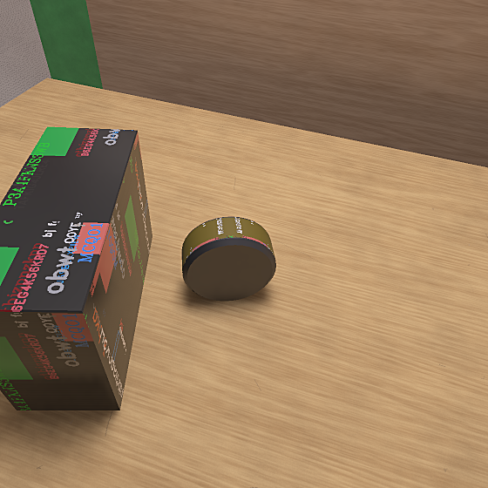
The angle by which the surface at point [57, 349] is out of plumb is 0°.
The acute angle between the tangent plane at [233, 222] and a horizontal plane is 5°.
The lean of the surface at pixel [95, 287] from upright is 1°.
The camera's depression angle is 45°.
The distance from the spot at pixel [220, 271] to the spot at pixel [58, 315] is 158 millimetres.
